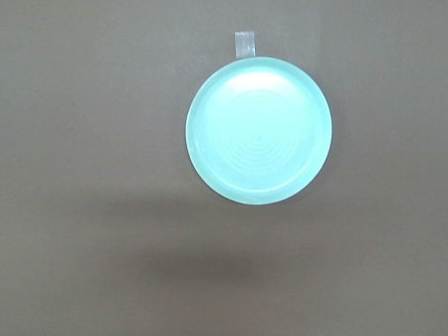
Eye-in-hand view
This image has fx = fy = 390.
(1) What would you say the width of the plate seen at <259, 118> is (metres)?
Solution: about 0.18 m
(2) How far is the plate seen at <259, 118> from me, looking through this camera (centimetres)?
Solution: about 49 cm
